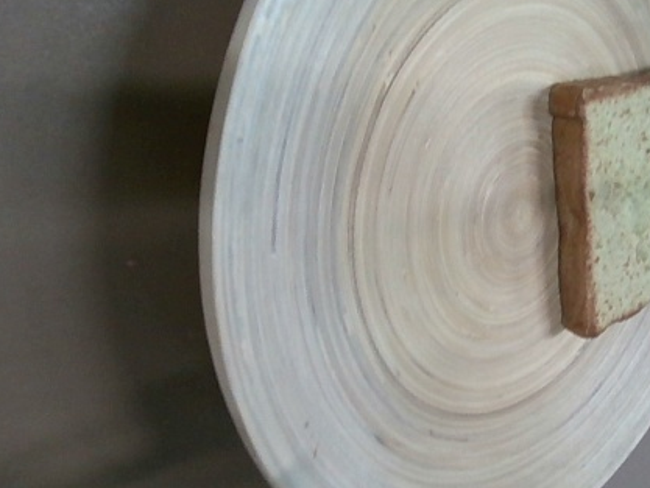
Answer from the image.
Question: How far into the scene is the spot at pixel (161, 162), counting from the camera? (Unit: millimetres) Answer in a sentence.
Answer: It's roughly 187 millimetres from the lens.

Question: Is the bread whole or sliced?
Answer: sliced

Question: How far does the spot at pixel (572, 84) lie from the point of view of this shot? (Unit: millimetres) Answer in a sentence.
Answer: I'd estimate 245 millimetres.

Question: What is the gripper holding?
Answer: nothing visible; no gripper in view

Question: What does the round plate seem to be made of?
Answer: wood or bamboo

